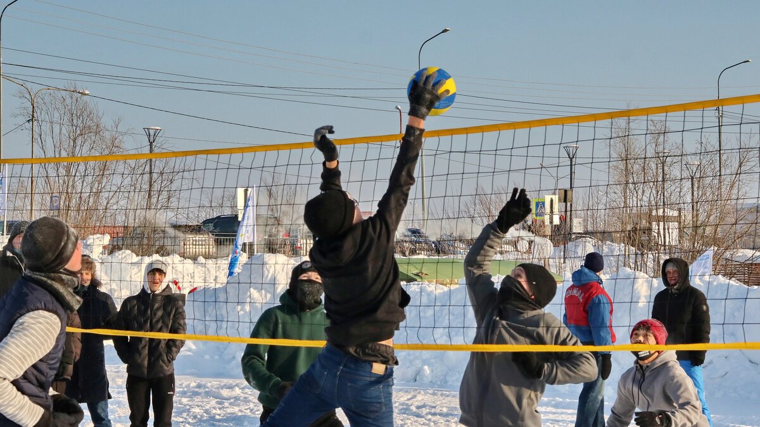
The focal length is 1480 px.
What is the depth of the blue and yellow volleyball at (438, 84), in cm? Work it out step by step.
Opposite edges: (431, 66), (431, 116)
Physical span ≈ 29.3 cm
Apparent span = 116 - 66 = 50 px
Depth = focal length * physical span / apparent span = 1480 * 29.3 / 50 = 867.3 cm
